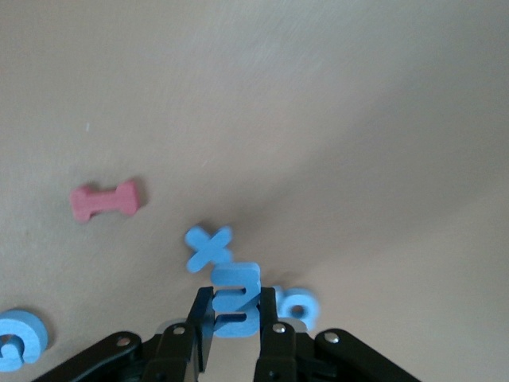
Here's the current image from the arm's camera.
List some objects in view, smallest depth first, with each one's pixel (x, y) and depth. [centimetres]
1. pink bone-shaped toy: [85, 203]; 15.4 cm
2. blue letter x: [214, 250]; 16.9 cm

